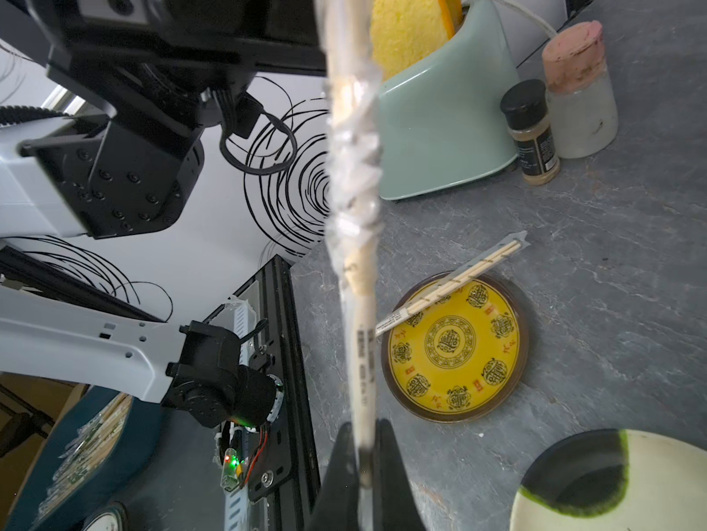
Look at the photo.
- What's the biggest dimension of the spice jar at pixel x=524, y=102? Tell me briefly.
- My estimate is 0.108 metres.
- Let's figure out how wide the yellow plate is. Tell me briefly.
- 0.140 metres, roughly.
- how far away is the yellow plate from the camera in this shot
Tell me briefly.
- I'd estimate 0.302 metres.
